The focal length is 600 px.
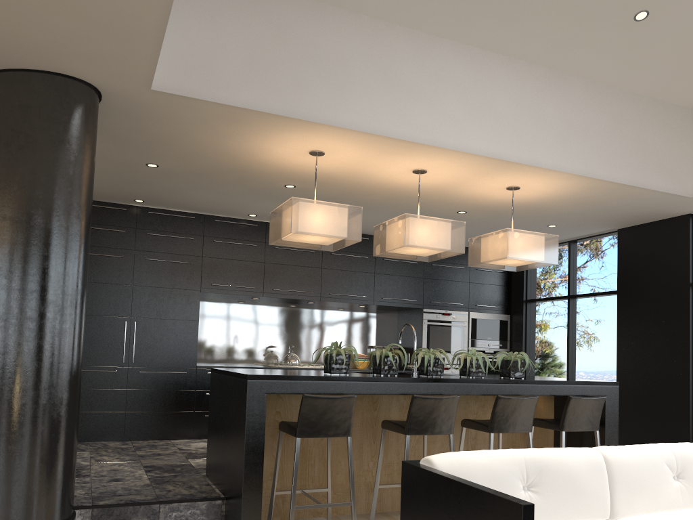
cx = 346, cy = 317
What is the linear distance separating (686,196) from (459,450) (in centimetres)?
312

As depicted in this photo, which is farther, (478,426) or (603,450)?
(478,426)

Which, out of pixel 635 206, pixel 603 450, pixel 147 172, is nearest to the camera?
pixel 603 450

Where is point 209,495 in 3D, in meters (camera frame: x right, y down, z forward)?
(-0.94, 1.22, 4.08)

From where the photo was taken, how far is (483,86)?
178 inches

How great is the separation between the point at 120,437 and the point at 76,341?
316 centimetres

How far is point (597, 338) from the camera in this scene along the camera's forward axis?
7067 millimetres

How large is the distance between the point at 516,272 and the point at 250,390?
5.61 meters

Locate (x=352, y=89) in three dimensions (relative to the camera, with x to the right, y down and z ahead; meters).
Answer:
(0.04, -1.55, 4.07)

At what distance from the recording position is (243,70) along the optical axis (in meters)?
3.76

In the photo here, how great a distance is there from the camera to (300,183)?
540 centimetres

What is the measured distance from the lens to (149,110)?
3.84m

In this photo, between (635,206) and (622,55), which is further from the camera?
(635,206)

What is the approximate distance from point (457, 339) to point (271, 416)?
4217 millimetres

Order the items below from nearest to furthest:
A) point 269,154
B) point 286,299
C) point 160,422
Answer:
point 269,154 < point 160,422 < point 286,299

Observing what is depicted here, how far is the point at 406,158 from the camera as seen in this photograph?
4.59 m

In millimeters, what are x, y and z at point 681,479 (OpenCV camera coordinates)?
(1729, 834, 3080)

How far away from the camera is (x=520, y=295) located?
8.21m

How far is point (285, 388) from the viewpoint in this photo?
3.77 metres

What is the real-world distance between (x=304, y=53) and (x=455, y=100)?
3.88ft

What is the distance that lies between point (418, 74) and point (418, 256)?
1514 millimetres

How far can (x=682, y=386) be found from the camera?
5917 mm

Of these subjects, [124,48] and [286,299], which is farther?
[286,299]
